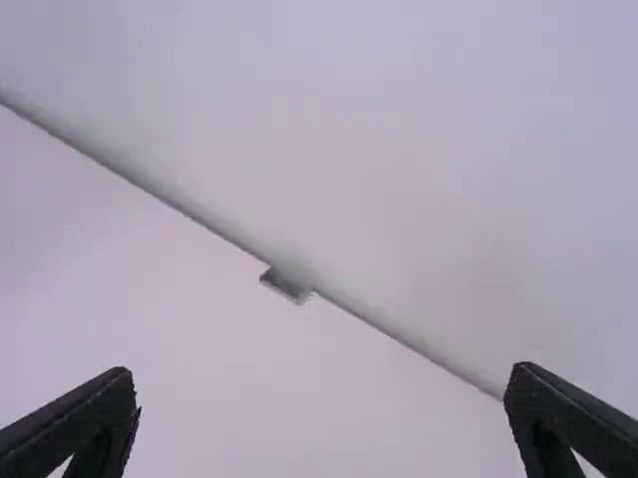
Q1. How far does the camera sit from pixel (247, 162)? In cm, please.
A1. 48.0 cm, roughly.

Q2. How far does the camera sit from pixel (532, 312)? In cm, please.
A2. 40.0 cm, roughly.

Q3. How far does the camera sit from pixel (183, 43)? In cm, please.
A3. 43.1 cm, roughly.

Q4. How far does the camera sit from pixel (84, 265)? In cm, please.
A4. 46.4 cm, roughly.

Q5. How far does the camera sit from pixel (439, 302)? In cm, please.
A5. 45.2 cm, roughly.

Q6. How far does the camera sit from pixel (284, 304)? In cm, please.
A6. 49.5 cm, roughly.

